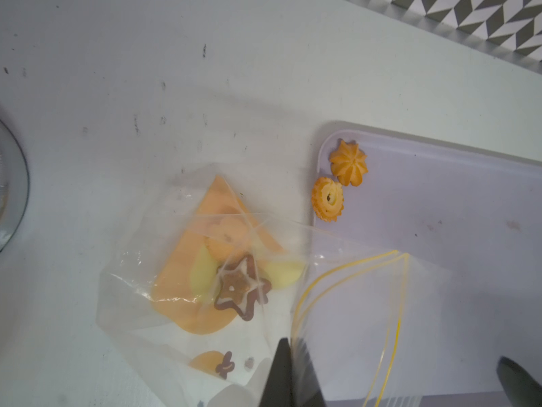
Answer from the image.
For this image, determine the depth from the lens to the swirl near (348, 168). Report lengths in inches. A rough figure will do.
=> 10 in, roughly.
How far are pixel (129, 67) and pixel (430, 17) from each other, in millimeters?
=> They're about 363 mm apart.
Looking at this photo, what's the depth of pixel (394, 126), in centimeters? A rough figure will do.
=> Around 27 cm.
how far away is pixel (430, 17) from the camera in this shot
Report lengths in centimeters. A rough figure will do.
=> 30 cm.
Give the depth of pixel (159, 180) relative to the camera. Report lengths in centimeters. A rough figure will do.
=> That's 22 cm.
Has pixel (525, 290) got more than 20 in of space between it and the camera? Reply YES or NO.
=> NO
